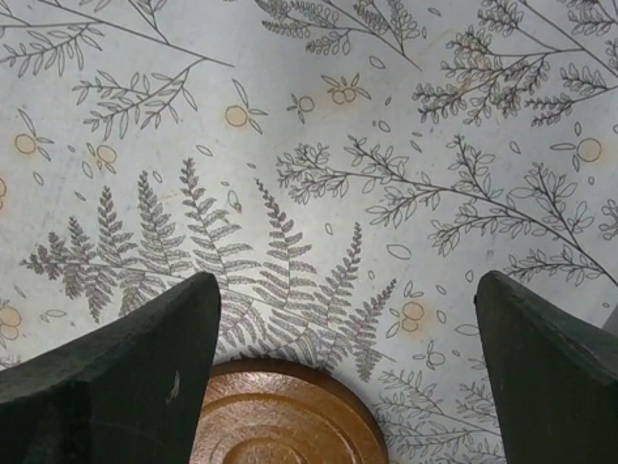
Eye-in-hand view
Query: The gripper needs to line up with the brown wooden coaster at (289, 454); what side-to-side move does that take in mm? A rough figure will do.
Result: 27 mm left
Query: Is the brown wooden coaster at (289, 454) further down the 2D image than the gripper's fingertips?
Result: yes
